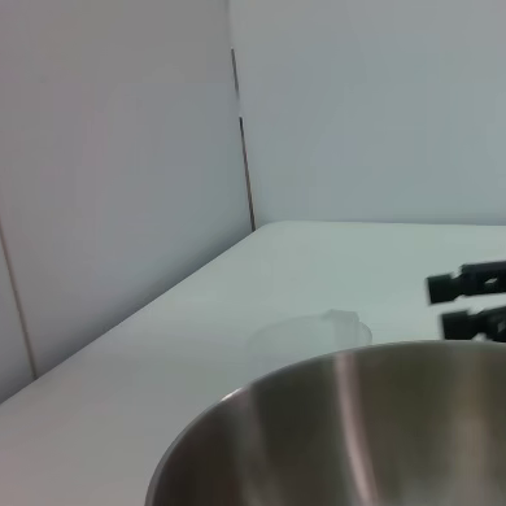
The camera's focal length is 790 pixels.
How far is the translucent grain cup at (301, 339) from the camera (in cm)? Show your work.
Actual size ~ 9.4 cm
Edge pixels: (249, 354), (361, 322)
Size in pixels = sqrt((361 - 249)**2 + (354 - 322)**2) = 116 px
Distance from the camera = focal length * actual size / size in pixels = 790 * 9.4 / 116 = 64.0 cm
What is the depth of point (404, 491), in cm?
40.1
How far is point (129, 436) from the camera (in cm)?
51.0
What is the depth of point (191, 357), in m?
0.614
